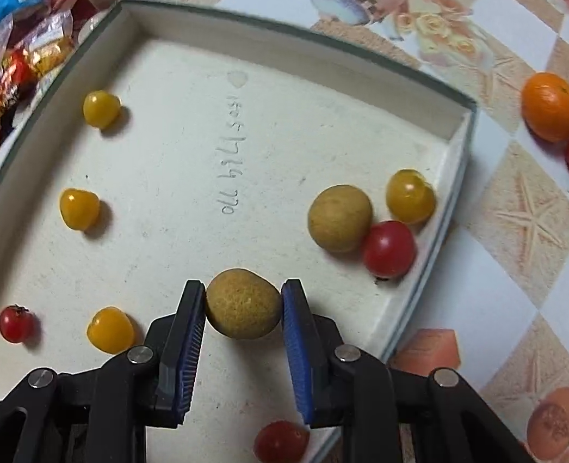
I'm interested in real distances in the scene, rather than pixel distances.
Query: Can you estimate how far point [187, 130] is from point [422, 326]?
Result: 14.8 cm
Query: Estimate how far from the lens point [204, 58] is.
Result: 17.1 cm
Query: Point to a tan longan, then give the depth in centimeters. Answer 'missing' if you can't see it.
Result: [243, 310], 10.8 cm
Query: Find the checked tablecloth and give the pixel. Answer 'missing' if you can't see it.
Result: [493, 15]
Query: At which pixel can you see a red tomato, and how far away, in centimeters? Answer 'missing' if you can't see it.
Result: [389, 248], 12.4 cm
